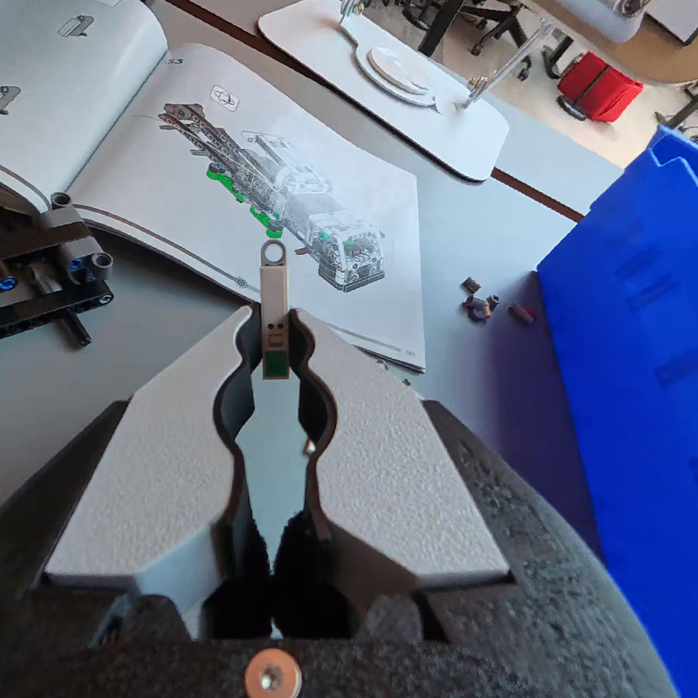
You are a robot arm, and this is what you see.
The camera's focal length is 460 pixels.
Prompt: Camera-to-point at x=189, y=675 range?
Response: Around 0.047 metres

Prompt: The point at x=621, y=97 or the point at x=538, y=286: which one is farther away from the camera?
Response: The point at x=621, y=97

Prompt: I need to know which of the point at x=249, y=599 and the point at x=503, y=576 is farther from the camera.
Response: The point at x=249, y=599

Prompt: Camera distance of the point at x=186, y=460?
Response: Around 0.078 metres

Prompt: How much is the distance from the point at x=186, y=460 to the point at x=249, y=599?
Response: Around 0.092 metres

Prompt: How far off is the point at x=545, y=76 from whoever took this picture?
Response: Around 3.676 metres

